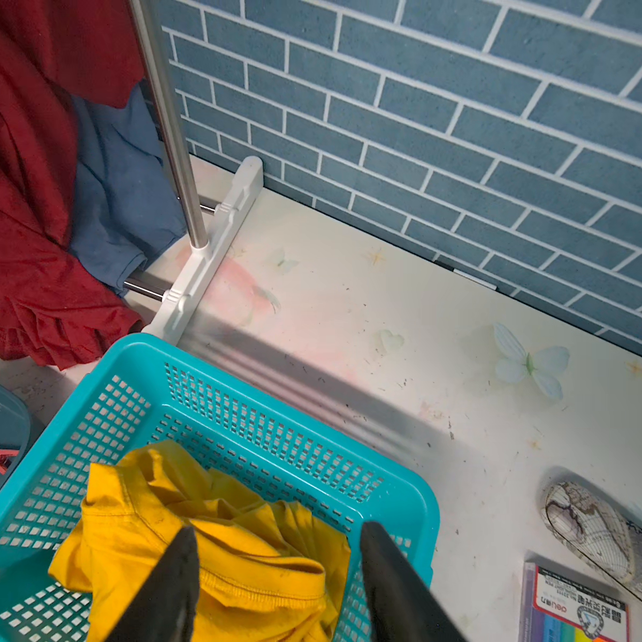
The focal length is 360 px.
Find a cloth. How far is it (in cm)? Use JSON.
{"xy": [272, 553], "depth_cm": 32.2}
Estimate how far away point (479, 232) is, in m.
0.502
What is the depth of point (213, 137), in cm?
61.5
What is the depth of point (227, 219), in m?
0.536
